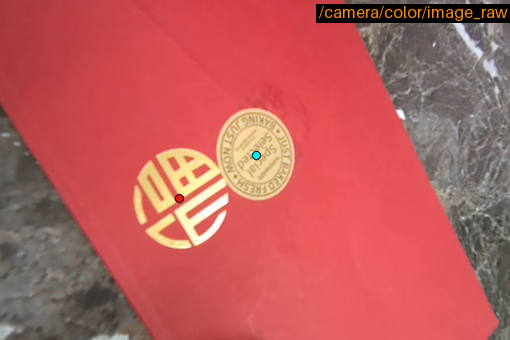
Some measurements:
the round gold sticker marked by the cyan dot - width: 24 mm
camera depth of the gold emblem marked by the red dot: 92 mm
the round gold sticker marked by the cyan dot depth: 103 mm
